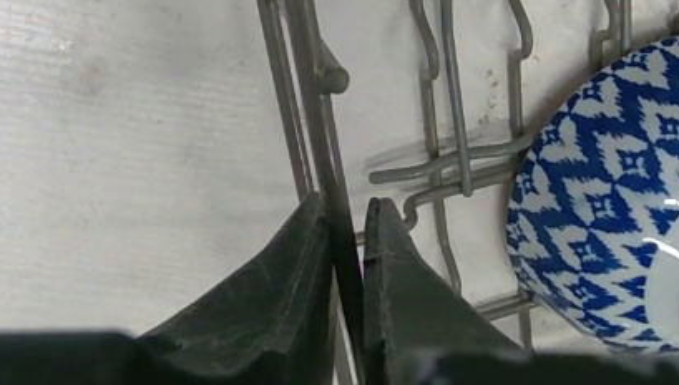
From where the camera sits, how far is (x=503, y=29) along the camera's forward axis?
21.5 centimetres

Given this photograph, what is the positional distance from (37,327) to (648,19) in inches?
8.49

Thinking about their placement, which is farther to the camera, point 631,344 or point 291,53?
point 631,344

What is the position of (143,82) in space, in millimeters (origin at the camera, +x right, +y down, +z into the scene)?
(-53, -30, 197)

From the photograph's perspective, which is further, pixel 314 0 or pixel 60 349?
pixel 314 0

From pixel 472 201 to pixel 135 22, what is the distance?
12.2 cm

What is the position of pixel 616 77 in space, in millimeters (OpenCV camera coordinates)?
(84, -35, 211)

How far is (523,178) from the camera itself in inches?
8.91

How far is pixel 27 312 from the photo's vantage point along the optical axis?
22.4 centimetres

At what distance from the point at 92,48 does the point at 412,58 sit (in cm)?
9.0

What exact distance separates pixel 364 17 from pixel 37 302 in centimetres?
13.0

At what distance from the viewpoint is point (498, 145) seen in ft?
0.763

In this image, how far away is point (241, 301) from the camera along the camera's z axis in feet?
0.298

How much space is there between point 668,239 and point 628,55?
0.189 ft

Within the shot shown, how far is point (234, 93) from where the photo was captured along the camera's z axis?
0.673ft

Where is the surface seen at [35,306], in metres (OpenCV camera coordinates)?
(-0.091, 0.034, 0.224)

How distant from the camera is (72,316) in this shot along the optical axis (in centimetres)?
22.9

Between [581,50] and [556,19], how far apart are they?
0.015 meters

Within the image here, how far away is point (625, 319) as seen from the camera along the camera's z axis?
216 mm

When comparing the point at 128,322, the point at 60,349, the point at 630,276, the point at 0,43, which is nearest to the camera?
the point at 60,349

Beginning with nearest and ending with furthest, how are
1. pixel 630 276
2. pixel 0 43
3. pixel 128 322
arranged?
pixel 0 43
pixel 630 276
pixel 128 322

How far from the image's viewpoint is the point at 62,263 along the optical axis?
8.62 inches

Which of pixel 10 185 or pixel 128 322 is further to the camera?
pixel 128 322
